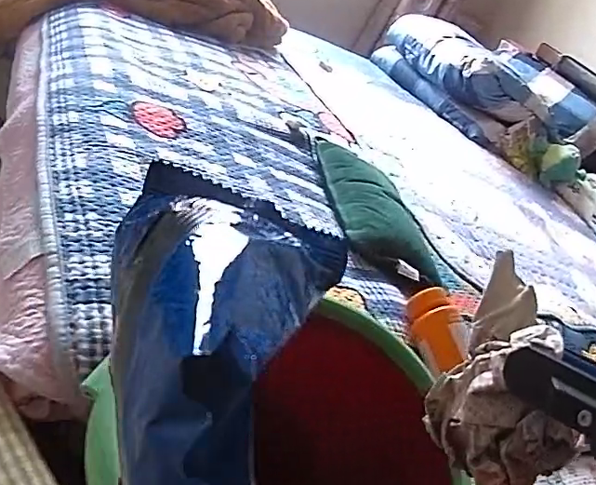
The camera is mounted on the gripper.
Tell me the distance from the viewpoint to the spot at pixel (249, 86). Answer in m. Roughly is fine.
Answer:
1.12
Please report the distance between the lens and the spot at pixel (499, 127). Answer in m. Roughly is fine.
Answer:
1.92
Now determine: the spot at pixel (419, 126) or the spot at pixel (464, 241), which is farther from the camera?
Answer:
spot at pixel (419, 126)
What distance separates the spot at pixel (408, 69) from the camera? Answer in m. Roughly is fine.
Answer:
2.11
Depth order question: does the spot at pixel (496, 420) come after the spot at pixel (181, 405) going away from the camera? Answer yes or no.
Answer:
Yes.
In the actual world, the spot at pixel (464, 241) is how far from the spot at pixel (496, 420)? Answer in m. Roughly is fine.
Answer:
0.83
